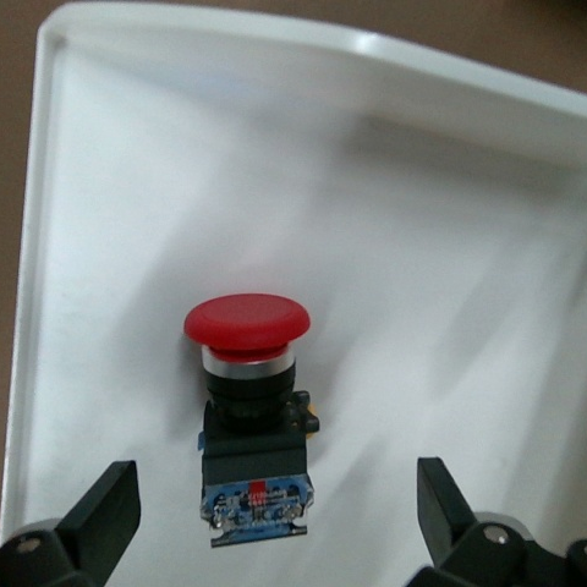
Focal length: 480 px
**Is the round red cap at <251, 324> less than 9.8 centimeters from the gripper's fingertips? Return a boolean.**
True

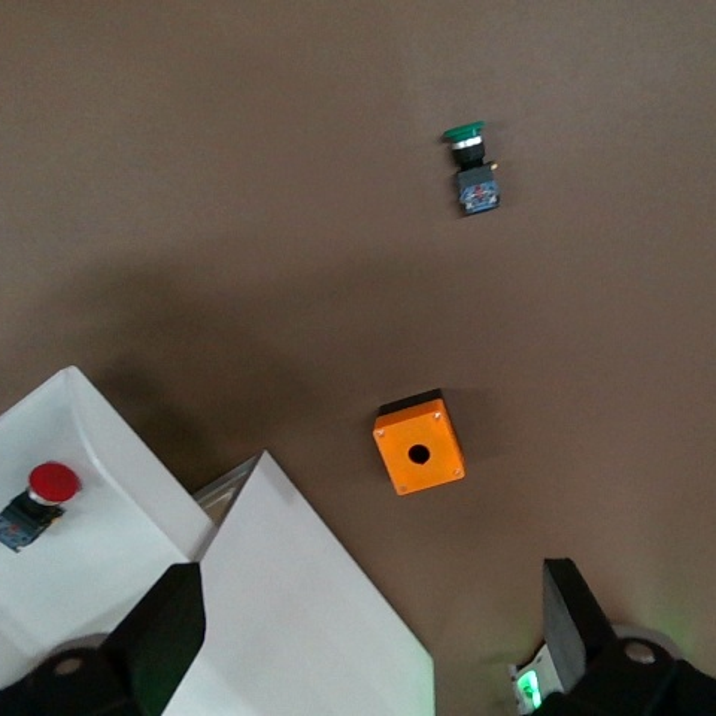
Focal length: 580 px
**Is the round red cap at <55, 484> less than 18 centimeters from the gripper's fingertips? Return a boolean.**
False

